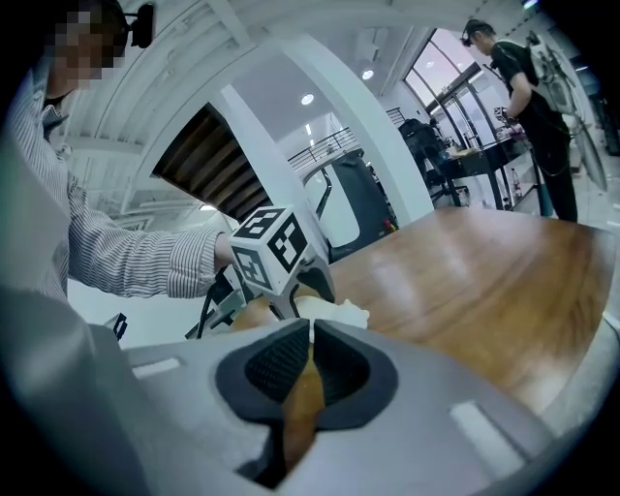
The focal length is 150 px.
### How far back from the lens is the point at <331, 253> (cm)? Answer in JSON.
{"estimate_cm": 171.0}

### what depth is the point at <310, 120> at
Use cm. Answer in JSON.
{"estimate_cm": 297.9}

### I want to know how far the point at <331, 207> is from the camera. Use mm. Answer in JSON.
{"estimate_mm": 1449}

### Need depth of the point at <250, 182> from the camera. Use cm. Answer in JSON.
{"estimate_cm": 249.6}

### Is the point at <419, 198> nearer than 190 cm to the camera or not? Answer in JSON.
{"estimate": true}

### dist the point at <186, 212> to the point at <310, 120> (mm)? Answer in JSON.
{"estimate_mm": 3907}

